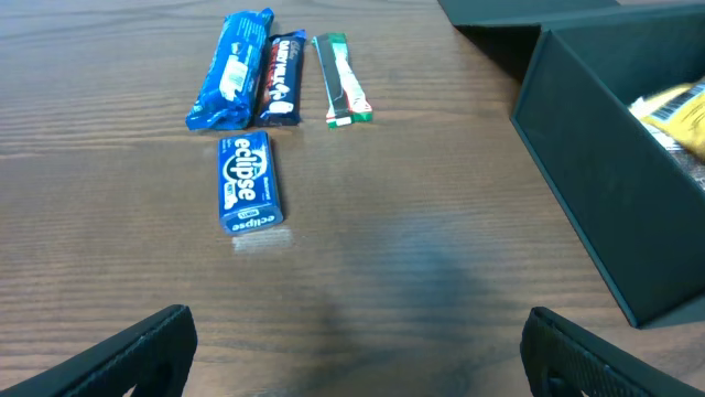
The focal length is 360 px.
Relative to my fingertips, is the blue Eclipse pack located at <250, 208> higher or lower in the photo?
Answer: higher
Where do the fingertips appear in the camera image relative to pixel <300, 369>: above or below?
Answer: above
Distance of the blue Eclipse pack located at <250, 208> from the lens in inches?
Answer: 9.2 inches
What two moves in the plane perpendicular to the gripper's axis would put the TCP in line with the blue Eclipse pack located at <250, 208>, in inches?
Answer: 2.7 inches to the left, 1.4 inches down
